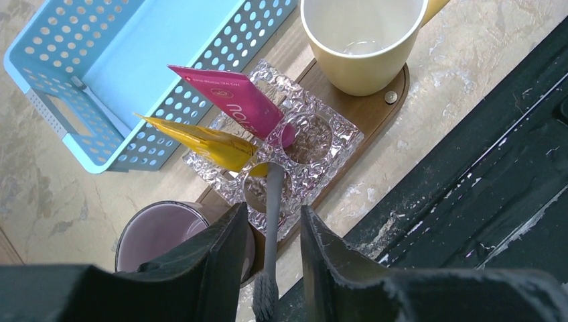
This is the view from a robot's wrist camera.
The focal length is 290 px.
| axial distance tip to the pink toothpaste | 0.06 metres. |
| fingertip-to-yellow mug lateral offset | 0.08 metres right. |
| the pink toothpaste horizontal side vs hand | Left. |
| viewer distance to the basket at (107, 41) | 0.40 metres. |
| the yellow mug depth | 0.26 metres. |
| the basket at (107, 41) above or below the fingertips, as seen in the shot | Above. |
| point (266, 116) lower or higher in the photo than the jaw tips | Higher. |
